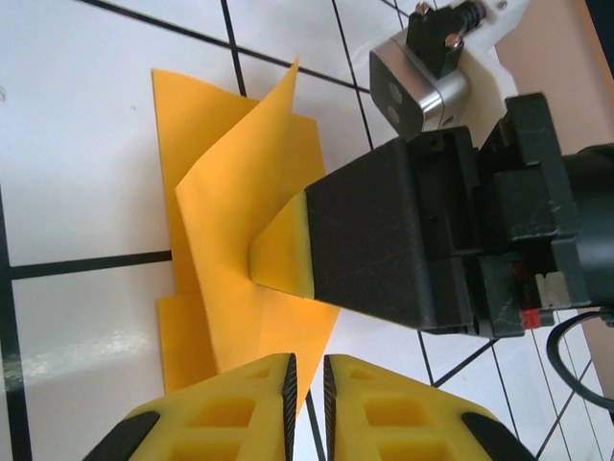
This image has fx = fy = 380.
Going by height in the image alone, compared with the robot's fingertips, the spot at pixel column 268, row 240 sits higher.
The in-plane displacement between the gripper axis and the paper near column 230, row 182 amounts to 1.3 in to the left and 0.8 in up.
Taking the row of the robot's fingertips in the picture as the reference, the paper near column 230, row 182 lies above it.
